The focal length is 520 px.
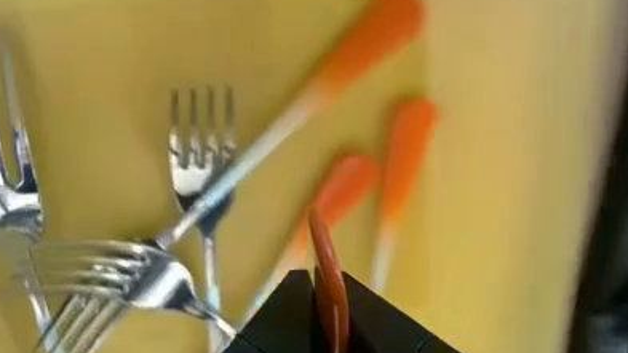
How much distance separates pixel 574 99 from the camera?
22.0 cm

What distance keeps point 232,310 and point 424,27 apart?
0.420 ft

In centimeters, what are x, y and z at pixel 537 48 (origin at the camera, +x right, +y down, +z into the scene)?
(8.4, -4.8, 20.7)

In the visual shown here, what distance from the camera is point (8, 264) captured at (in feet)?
0.549

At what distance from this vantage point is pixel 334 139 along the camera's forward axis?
0.194 metres

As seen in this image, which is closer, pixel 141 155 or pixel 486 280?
pixel 141 155

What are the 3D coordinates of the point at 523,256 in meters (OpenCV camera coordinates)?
(0.095, 0.037, 0.241)

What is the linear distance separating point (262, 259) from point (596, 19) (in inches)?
6.20

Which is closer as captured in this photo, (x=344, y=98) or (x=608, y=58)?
(x=344, y=98)

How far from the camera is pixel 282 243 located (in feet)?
0.659

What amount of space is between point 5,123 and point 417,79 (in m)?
0.139

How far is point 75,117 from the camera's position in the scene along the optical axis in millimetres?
163

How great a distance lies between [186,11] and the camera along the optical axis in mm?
164

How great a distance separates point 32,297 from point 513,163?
0.634 feet

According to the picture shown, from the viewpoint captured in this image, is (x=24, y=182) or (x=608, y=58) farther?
(x=608, y=58)

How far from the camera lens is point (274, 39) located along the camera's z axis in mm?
175

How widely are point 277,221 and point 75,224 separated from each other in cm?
7.2

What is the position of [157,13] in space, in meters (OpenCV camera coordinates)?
(-0.049, -0.050, 0.161)

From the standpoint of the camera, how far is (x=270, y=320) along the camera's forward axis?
0.259 feet

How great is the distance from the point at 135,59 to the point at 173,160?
0.035 metres

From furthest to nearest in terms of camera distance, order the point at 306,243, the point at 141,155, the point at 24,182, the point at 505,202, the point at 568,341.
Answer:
the point at 568,341 > the point at 505,202 > the point at 306,243 > the point at 141,155 > the point at 24,182

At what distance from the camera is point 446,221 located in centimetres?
22.1

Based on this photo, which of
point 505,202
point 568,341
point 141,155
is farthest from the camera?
point 568,341
